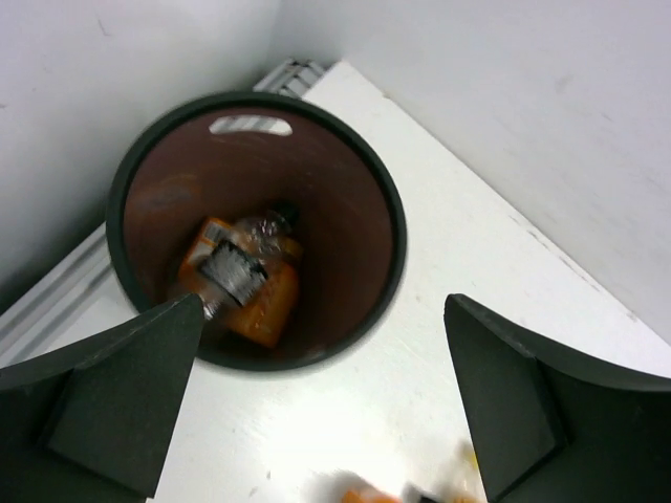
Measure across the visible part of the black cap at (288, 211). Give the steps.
Real size ~ 2.8 cm
Opposite edges: (277, 201), (297, 220)
Apparent size = sqrt((297 - 277)**2 + (220 - 201)**2) = 28 px
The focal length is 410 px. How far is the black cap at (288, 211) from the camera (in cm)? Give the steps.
Depth = focal length * real size / apparent size = 410 * 2.8 / 28 = 41.0 cm
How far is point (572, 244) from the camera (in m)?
0.655
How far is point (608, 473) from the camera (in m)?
0.063
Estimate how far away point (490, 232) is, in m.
0.636
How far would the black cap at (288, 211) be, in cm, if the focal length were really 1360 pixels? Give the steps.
Depth = focal length * real size / apparent size = 1360 * 2.8 / 28 = 136.0 cm
